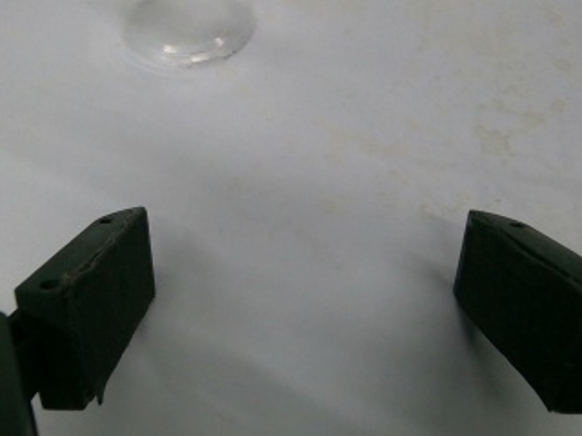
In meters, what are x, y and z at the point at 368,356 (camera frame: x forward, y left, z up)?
(0.094, -0.018, -0.033)

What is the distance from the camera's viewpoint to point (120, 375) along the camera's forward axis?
0.088 m

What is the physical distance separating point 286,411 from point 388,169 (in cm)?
7.3

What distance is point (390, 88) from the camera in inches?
5.35

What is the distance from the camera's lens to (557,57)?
0.148 metres

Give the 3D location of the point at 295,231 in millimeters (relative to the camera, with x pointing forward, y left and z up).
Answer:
(109, -1, -4)

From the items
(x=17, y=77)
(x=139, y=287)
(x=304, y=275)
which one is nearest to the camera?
(x=139, y=287)

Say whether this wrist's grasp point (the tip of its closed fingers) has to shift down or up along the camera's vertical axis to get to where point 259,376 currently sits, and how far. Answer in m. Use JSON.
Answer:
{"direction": "down", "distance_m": 0.028}

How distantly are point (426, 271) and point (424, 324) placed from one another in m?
0.014

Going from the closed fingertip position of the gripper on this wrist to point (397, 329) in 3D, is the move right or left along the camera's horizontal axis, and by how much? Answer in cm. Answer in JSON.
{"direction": "right", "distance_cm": 2.3}

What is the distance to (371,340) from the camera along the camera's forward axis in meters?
0.096

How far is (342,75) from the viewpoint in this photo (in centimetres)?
13.8

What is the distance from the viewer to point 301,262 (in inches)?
4.11

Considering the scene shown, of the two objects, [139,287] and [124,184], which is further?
[124,184]

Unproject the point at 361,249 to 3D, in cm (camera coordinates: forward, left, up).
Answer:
(10.7, -1.9, -0.9)

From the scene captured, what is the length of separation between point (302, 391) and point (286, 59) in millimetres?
108

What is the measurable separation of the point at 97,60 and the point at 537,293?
14.5 centimetres

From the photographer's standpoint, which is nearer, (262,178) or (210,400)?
(210,400)

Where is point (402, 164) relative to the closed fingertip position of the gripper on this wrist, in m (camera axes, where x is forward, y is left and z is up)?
(0.009, -0.030, 0.025)

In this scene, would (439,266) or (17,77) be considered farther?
(17,77)

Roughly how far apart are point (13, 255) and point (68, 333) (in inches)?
2.26

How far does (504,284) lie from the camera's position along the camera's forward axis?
7.7cm

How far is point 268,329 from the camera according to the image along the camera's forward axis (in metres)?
0.096

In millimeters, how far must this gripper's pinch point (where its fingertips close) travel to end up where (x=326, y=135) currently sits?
37

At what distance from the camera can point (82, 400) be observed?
0.061 m

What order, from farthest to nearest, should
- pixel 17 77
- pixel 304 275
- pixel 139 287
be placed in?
pixel 17 77 → pixel 304 275 → pixel 139 287

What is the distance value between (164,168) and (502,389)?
10.5 cm
